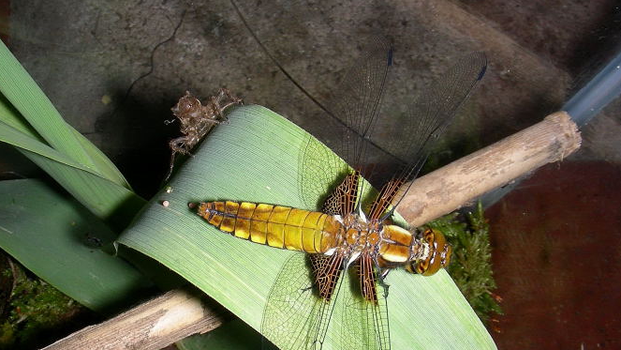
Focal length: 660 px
How far is the dragonfly near (350, 256) from me, looking through this camera?
A) 11.4 cm
B) 7.7 cm
C) 16.9 cm
A)
Find the distance between the bamboo stick near (490, 168) and the camera.
A) 17.1 cm
B) 11.3 cm
C) 7.5 cm
D) 4.9 cm
B)
Please tell me the depth of point (196, 126) as seen from the camera.
A) 41.9 cm
B) 6.2 cm
C) 11.7 cm
D) 22.1 cm
C)
How far is point (487, 0) from me, looking through this camera?
A) 9.7 cm
B) 16.4 cm
B)
